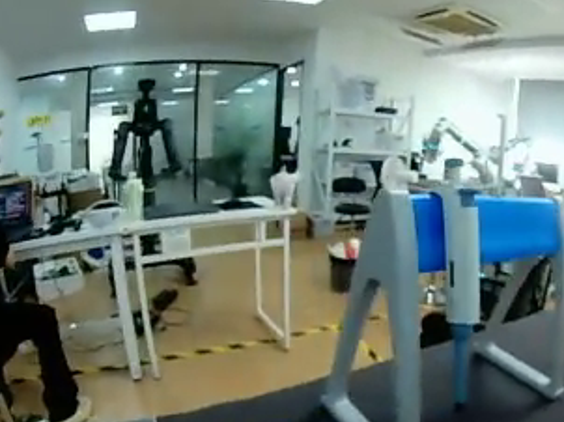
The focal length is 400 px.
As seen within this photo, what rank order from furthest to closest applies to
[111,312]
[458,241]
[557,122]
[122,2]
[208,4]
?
[557,122] → [208,4] → [122,2] → [111,312] → [458,241]

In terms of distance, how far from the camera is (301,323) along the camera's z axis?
2323 millimetres

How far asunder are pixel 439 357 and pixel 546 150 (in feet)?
19.865

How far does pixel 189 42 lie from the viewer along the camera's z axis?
17.787ft

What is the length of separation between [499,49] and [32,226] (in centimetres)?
492.0

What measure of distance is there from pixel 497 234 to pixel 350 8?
4301 millimetres

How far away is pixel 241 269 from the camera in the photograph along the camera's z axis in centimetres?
333.8

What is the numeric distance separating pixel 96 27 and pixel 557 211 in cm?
499.9

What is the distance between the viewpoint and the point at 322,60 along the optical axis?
4797 mm

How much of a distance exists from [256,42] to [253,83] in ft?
2.148

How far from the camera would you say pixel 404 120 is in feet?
16.991

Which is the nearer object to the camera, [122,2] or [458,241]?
[458,241]

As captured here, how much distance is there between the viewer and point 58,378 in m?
1.362

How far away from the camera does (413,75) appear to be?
521.8 cm

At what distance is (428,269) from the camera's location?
322mm

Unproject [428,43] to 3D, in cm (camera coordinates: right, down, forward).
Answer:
(190.7, -245.2, 498.6)

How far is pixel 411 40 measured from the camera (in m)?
4.927

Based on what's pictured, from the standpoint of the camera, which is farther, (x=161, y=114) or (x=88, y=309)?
(x=161, y=114)

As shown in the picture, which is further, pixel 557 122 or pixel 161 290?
pixel 557 122

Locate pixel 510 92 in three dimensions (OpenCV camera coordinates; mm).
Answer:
(3675, -2209, 5712)

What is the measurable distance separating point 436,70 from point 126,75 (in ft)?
14.561

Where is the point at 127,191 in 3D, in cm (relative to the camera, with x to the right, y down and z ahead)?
(-70.4, -11.6, 172.7)

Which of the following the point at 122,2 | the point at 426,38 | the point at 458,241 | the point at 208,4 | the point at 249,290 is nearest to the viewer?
the point at 458,241
